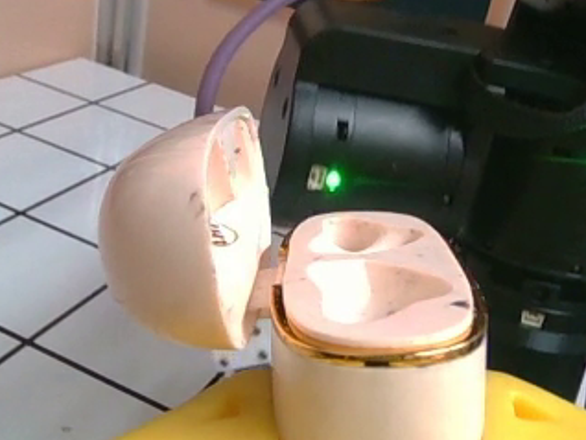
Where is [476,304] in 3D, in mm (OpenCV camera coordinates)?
(19, 9, 74)

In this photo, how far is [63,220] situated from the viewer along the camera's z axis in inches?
21.07

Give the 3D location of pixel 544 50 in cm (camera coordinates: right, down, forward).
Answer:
(7.6, -5.1, 21.2)

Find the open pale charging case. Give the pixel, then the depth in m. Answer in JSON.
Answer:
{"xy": [369, 343], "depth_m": 0.066}

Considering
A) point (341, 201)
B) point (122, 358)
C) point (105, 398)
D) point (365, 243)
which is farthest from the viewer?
point (122, 358)

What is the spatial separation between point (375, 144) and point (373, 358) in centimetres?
14.1

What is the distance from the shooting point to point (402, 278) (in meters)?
0.079

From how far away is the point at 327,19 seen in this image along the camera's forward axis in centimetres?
19.9

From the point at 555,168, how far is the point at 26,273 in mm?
361

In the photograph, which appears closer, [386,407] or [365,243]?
[386,407]

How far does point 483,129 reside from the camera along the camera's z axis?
208 millimetres

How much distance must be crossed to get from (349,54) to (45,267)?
0.344 m

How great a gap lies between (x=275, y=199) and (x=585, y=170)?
9.3cm

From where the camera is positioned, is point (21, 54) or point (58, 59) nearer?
point (21, 54)

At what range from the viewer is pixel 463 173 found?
0.209 meters

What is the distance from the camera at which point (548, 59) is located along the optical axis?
0.203 meters

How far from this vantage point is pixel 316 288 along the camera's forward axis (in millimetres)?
76

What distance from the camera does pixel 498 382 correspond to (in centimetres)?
8.4
